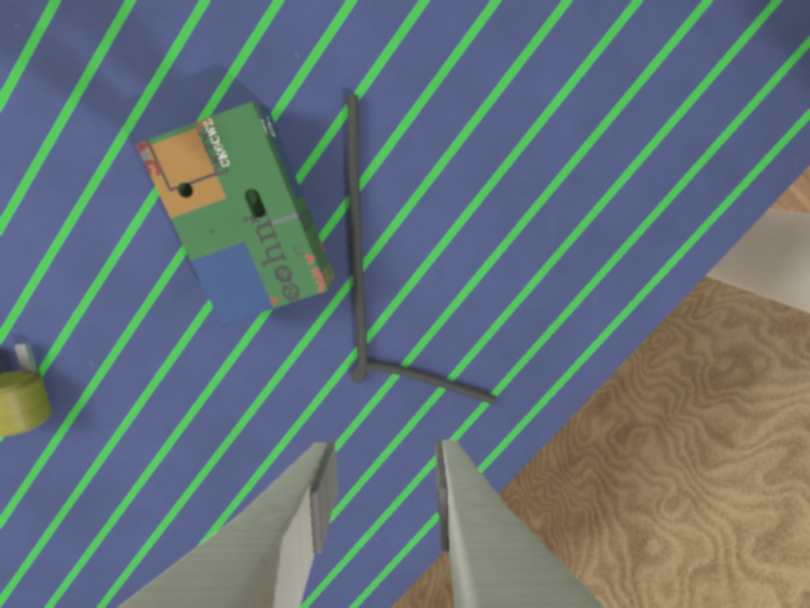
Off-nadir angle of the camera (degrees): 16
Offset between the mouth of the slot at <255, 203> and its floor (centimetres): 1
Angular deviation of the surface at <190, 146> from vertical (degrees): 90
